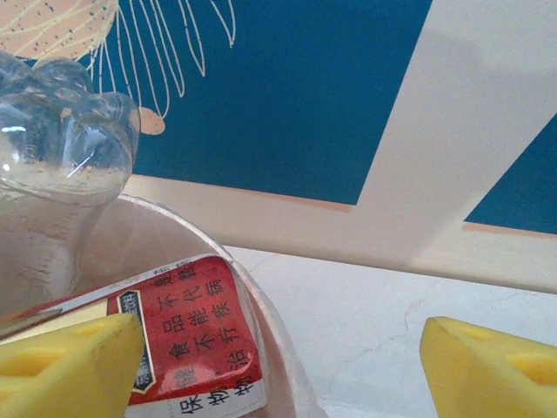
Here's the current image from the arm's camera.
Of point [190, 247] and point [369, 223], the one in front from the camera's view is point [190, 247].
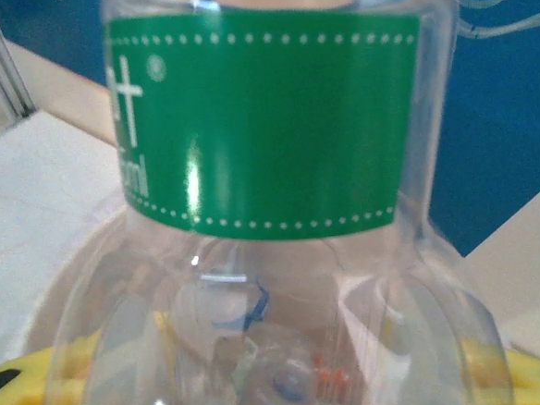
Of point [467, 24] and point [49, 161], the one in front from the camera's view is point [467, 24].
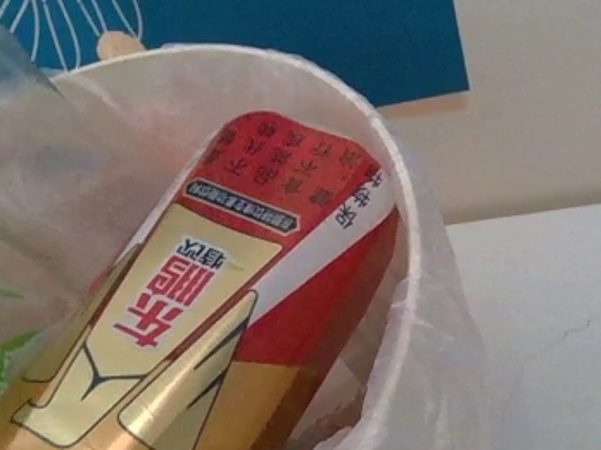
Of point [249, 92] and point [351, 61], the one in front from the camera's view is point [249, 92].
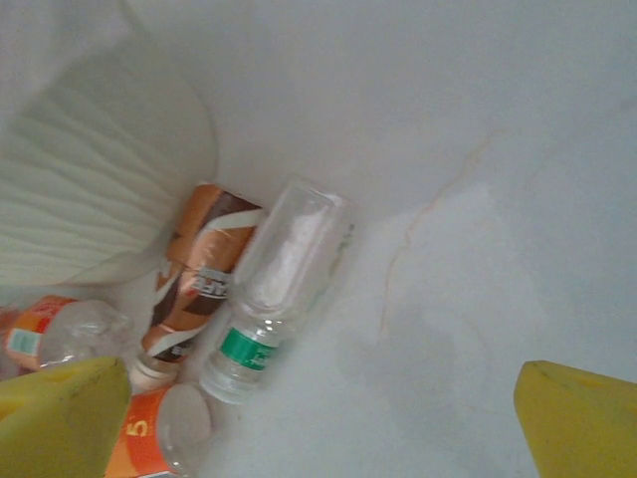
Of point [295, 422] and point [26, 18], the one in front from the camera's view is point [26, 18].
